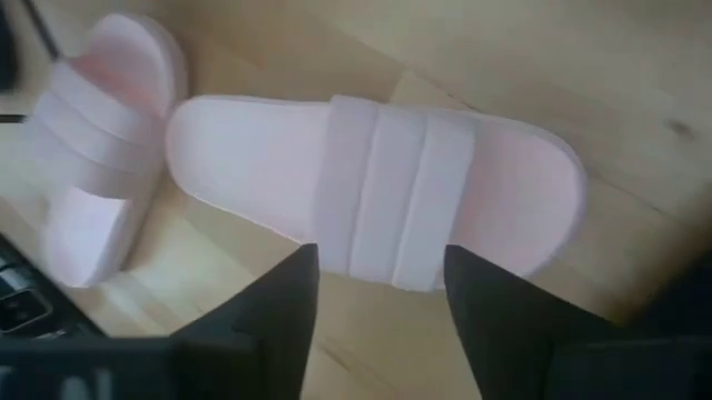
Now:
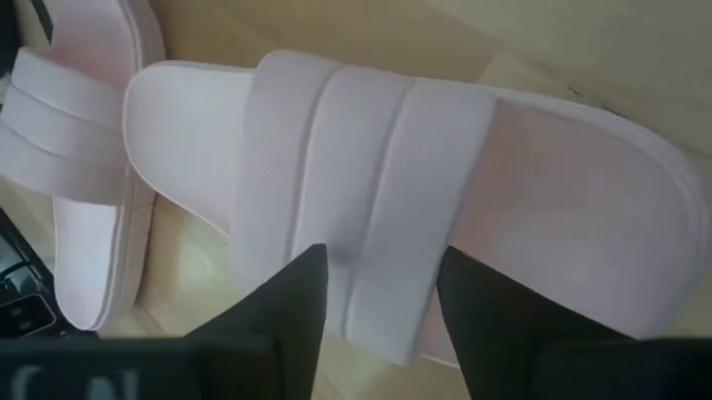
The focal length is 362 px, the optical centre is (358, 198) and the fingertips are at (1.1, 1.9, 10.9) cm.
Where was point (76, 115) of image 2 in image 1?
[115, 134]
